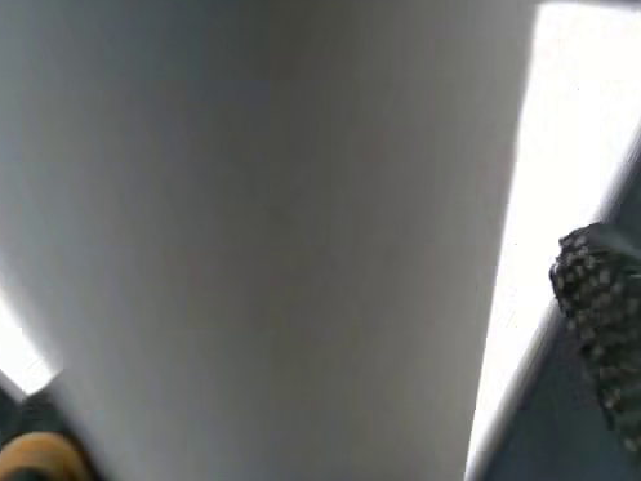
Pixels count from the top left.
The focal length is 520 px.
### From where this photo was taken, how far away is the leg located at 262,174?
4.6 cm

### Quick one: depth of point 591,360?
7.5 cm

### For this image, determine the depth of point 4,29.
4.0 cm

